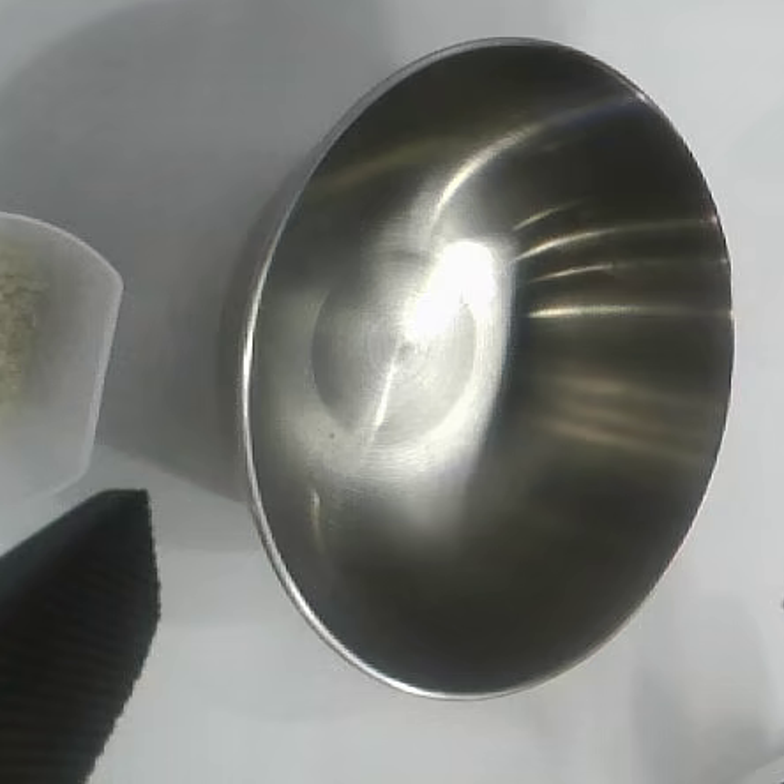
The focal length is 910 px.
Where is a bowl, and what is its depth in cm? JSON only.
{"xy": [486, 346], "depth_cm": 37.9}
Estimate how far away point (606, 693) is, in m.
0.475
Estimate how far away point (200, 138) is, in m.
0.330
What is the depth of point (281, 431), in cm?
34.3
